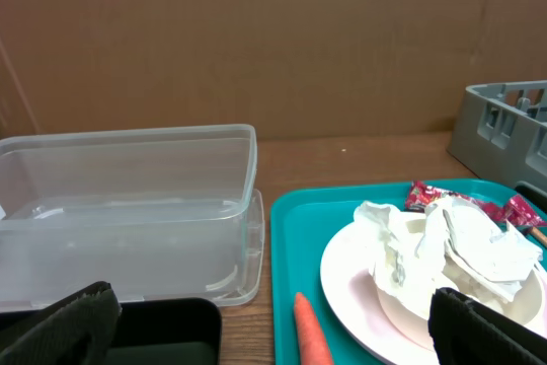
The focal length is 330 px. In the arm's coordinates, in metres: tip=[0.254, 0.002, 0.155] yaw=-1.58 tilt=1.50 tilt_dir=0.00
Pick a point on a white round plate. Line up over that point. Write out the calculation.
White round plate: at (346, 280)
Spot straight below the gripper: below the image
Error right in the image ≈ 0.061 m
Error up in the image ≈ 0.151 m
Image right, in the arm's axes = (cos(yaw), sin(yaw)) = (cos(-1.58), sin(-1.58)) = (-0.009, -1.000)
Image up, in the arm's axes = (-sin(yaw), cos(yaw)) = (1.000, -0.009)
Move = error right × image right + error up × image up = 0.061 × (-0.009, -1.000) + 0.151 × (1.000, -0.009) = (0.150, -0.062) m
Target = tip + move = (0.254, 0.002) + (0.150, -0.062) = (0.404, -0.060) m
Distance to move = √(0.150² + (-0.062)²) = 0.162 m
Lined up already (within 0.02 m)? 0.162 ≥ 0.02, so no
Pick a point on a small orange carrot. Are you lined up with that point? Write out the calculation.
Small orange carrot: at (312, 344)
Spot straight below the gripper: below the image
Error right in the image ≈ 0.022 m
Error up in the image ≈ 0.080 m
Image right, in the arm's axes = (cos(yaw), sin(yaw)) = (cos(-1.58), sin(-1.58)) = (-0.009, -1.000)
Image up, in the arm's axes = (-sin(yaw), cos(yaw)) = (1.000, -0.009)
Move = error right × image right + error up × image up = 0.022 × (-0.009, -1.000) + 0.080 × (1.000, -0.009) = (0.080, -0.023) m
Target = tip + move = (0.254, 0.002) + (0.080, -0.023) = (0.334, -0.021) m
Distance to move = √(0.080² + (-0.023)²) = 0.083 m
Lined up (within 0.02 m)? 0.083 ≥ 0.02, so no
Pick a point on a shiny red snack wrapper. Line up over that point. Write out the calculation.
Shiny red snack wrapper: at (515, 212)
Spot straight below the gripper: below the image
Error right in the image ≈ 0.245 m
Error up in the image ≈ 0.213 m
Image right, in the arm's axes = (cos(yaw), sin(yaw)) = (cos(-1.58), sin(-1.58)) = (-0.009, -1.000)
Image up, in the arm's axes = (-sin(yaw), cos(yaw)) = (1.000, -0.009)
Move = error right × image right + error up × image up = 0.245 × (-0.009, -1.000) + 0.213 × (1.000, -0.009) = (0.211, -0.247) m
Target = tip + move = (0.254, 0.002) + (0.211, -0.247) = (0.465, -0.245) m
Distance to move = √(0.211² + (-0.247)²) = 0.325 m
Lined up already (within 0.02 m)? 0.325 ≥ 0.02, so no
